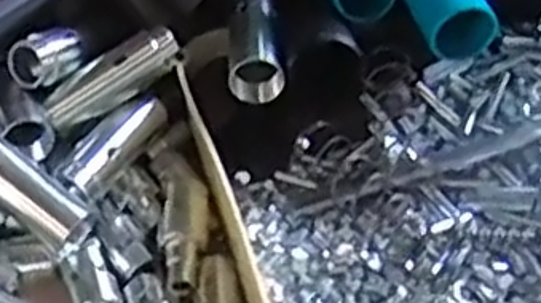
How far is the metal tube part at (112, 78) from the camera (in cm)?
47.1
